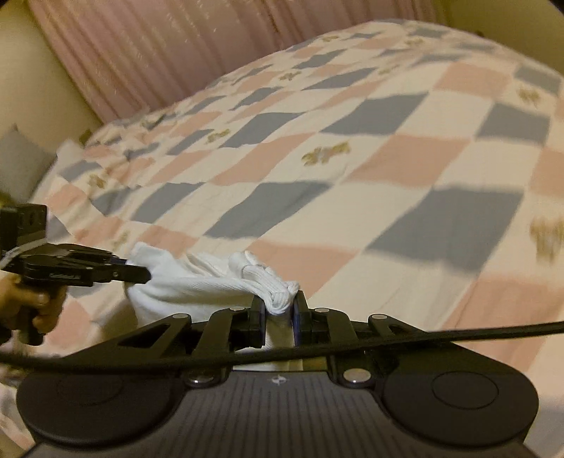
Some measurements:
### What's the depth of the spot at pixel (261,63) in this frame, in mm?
972

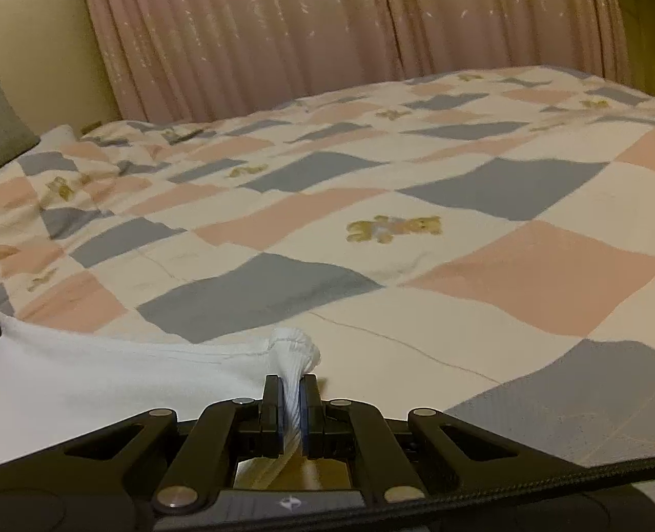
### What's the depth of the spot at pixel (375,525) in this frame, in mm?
49

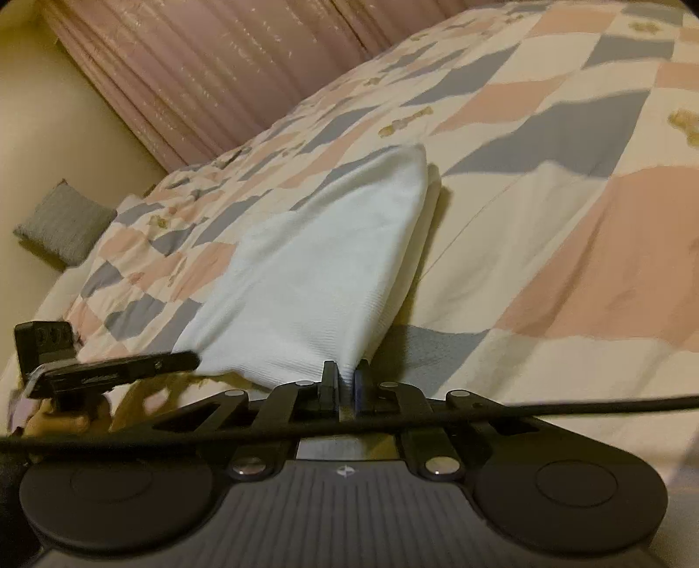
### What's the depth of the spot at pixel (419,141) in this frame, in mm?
338

